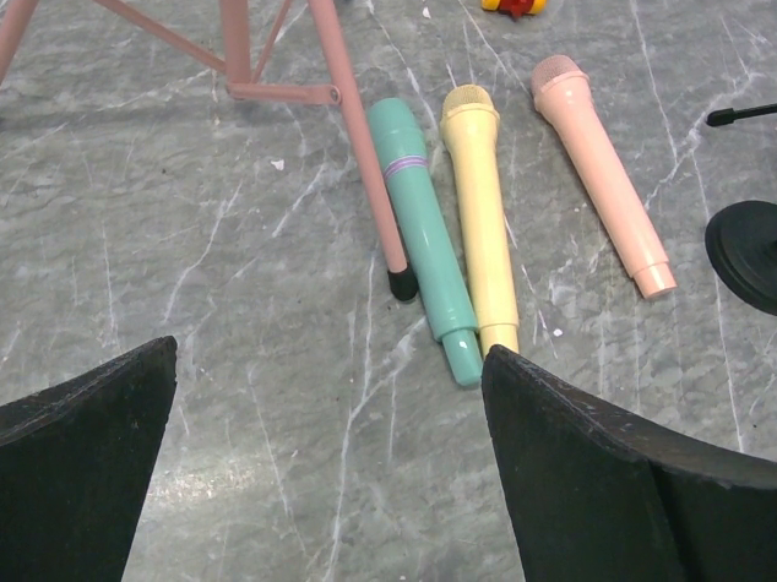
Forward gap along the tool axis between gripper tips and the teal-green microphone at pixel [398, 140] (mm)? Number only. 272
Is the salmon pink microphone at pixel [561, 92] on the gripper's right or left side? right
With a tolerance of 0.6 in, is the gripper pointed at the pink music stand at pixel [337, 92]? nope
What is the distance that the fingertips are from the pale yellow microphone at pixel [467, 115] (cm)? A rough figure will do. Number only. 34
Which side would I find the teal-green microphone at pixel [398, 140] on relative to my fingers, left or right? right
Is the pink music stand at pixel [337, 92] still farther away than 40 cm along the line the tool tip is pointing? nope
